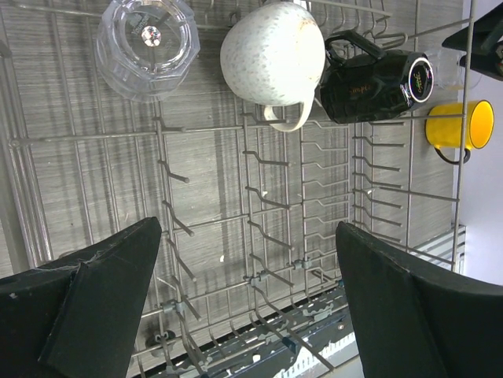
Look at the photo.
hand lined up w/ the white mug located at (x=273, y=50) to within 1 centimetre? Return a boolean. Answer: False
How big is the gap between the gripper tips and the dish rack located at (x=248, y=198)? Roughly is fine. Answer: 27 centimetres away.
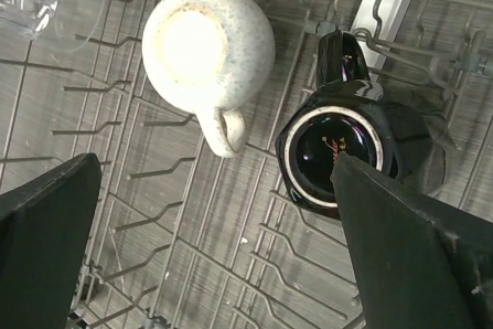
How big is the gap between the gripper tips and the black mug located at (x=387, y=126)? Roughly is fine. Answer: 8 centimetres away.
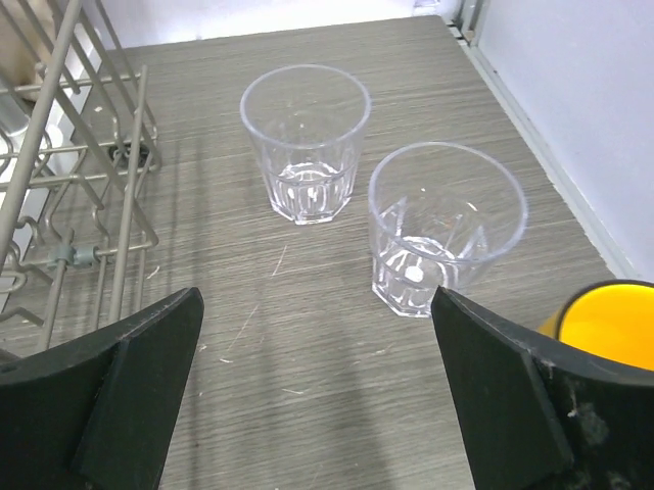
How big is the gap between the gripper tips and the dish rack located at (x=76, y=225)? Roughly is fine. Answer: 25 centimetres away.
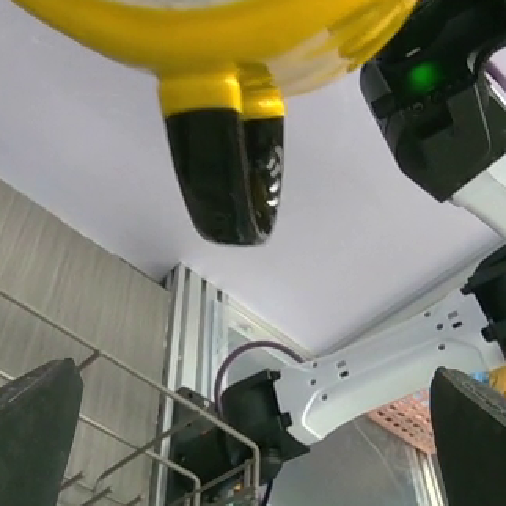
How big is the gap between the gripper tips and the yellow mug? Roughly is fine. Answer: 9 centimetres away.
